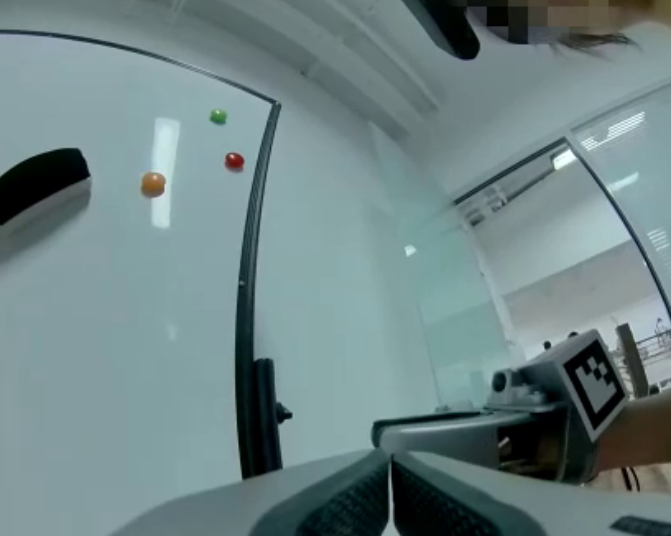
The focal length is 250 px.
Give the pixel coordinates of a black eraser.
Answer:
(40,184)

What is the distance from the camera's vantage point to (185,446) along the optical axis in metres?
0.410

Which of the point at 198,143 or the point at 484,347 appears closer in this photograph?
the point at 198,143

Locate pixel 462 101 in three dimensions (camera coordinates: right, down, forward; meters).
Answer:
(0.970, -1.456, 1.797)

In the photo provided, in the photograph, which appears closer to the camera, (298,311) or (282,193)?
(298,311)

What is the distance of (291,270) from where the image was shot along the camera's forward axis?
0.850 m

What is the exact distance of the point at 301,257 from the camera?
90.8cm

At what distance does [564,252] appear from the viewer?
85.09 inches

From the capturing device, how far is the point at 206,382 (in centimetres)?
51.9

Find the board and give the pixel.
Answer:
(60, 334)

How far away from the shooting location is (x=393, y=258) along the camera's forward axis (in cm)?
131.1

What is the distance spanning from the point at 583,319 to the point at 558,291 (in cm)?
45.7

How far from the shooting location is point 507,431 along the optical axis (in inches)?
4.53

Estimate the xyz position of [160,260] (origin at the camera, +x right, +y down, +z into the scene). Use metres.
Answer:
(-0.444, -0.036, 0.600)

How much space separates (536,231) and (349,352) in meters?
3.042

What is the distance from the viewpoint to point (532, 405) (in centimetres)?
12.6

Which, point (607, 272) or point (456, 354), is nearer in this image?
point (456, 354)

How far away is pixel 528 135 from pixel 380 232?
3.941 ft

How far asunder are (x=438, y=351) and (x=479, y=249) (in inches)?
115.20
